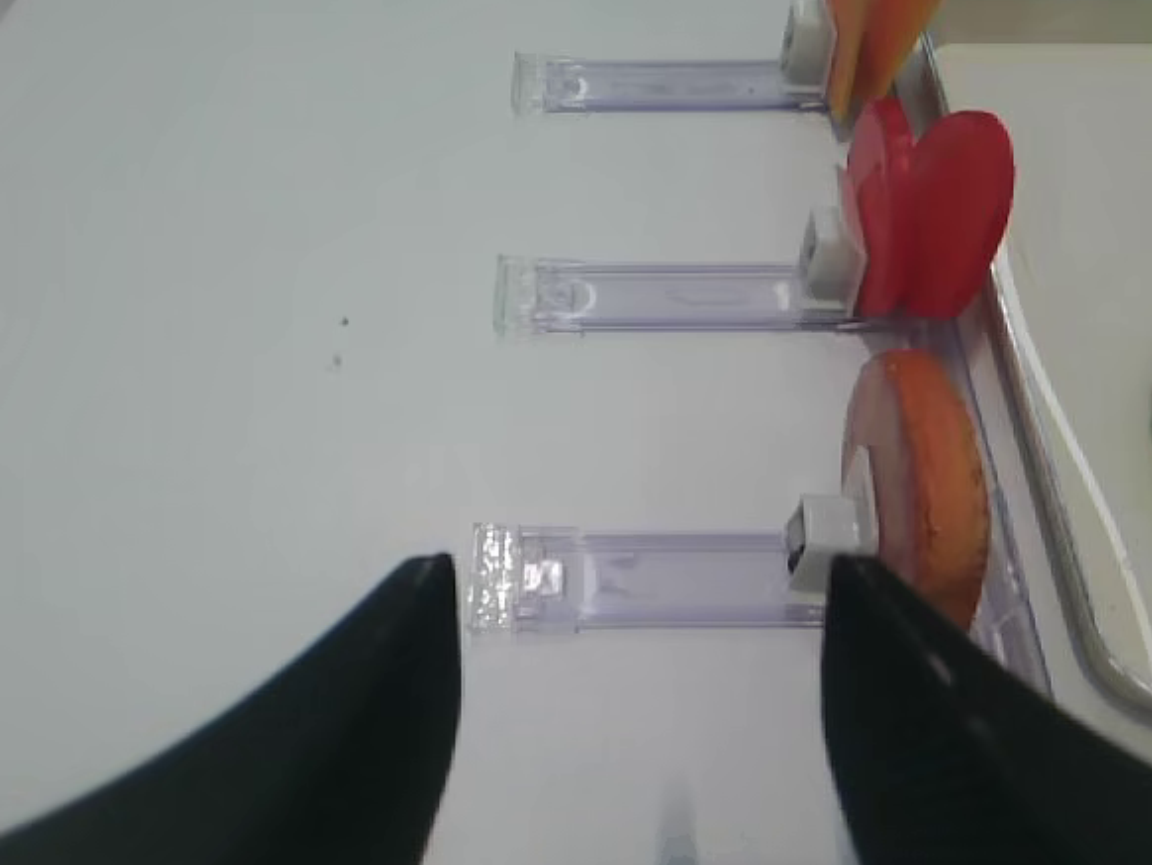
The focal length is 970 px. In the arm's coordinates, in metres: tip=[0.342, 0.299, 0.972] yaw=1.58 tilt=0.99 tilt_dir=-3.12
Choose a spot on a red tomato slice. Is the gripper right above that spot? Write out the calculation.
Red tomato slice: at (964, 165)
Spot straight below the gripper: (656, 858)
Error right in the picture ≈ 0.111 m
Error up in the picture ≈ 0.200 m
Picture right, in the arm's axes = (cos(yaw), sin(yaw)) = (cos(1.58), sin(1.58)) = (-0.009, 1.000)
Picture up, in the arm's axes = (-sin(yaw), cos(yaw)) = (-1.000, -0.009)
Move = error right × picture right + error up × picture up = 0.111 × (-0.009, 1.000) + 0.200 × (-1.000, -0.009) = (-0.201, 0.109) m
Target = tip + move = (0.342, 0.299) + (-0.201, 0.109) = (0.141, 0.408) m
Length of the move = √((-0.201)² + 0.109²) = 0.229 m
Lined up (within 0.02 m)? 0.229 ≥ 0.02, so no
